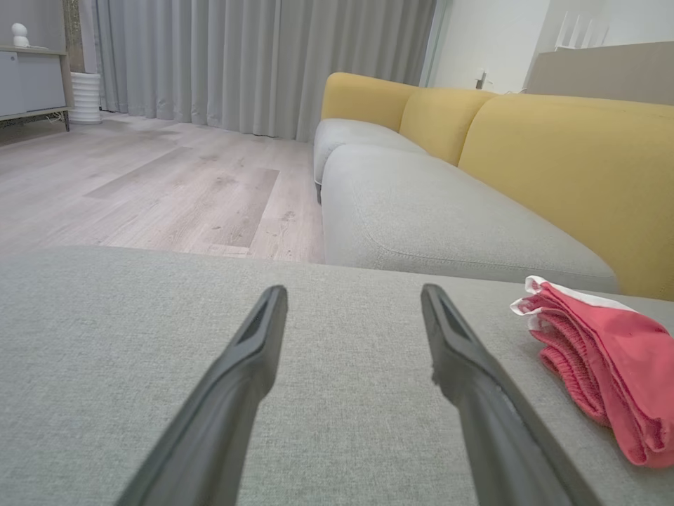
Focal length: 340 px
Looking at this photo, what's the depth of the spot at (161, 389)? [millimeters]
Estimated at 216 mm.
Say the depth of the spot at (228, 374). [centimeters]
Maybe 7.4 cm.
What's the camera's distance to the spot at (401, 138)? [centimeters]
Roughly 206.2 cm from the viewpoint.
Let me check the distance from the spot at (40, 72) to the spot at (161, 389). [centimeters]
roughly 272.0 cm
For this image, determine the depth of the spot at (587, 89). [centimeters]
125.3 cm from the camera.
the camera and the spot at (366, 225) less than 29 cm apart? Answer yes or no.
No.
